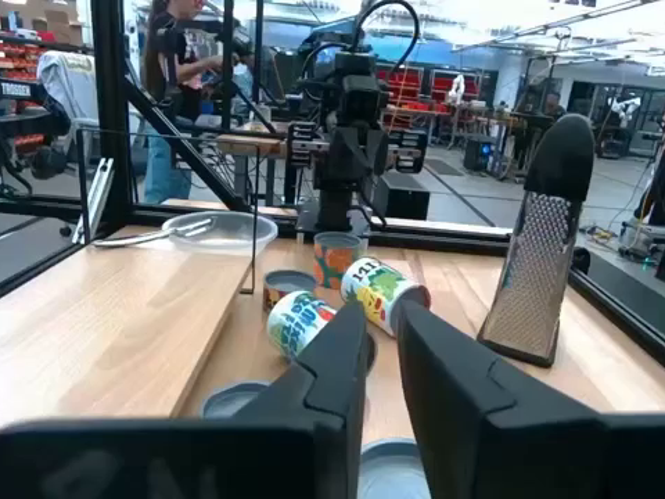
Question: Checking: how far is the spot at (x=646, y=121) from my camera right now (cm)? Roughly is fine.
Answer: The depth is 436 centimetres.

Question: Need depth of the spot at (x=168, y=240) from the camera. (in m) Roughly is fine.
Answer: It's about 0.57 metres away.

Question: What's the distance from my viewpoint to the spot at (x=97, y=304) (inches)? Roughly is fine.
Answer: I'd estimate 16 inches.

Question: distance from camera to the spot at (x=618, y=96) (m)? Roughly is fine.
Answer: Roughly 4.41 metres.

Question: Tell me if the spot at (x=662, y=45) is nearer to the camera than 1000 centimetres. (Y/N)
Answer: Y

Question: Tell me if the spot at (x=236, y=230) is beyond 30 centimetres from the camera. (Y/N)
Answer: Y

